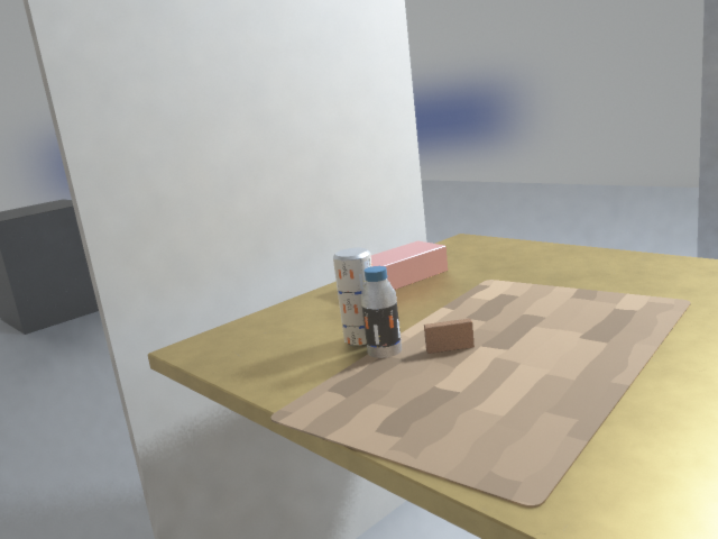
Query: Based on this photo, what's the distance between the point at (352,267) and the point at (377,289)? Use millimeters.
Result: 56 millimeters.
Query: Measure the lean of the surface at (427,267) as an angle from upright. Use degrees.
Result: 0°.
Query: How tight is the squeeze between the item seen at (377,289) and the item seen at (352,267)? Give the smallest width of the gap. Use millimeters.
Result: 10 millimeters.
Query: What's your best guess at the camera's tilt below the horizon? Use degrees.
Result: 16°.
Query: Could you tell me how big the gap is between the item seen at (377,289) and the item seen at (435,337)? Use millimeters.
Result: 34 millimeters.
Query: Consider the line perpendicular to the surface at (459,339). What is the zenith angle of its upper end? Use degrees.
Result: 90°.
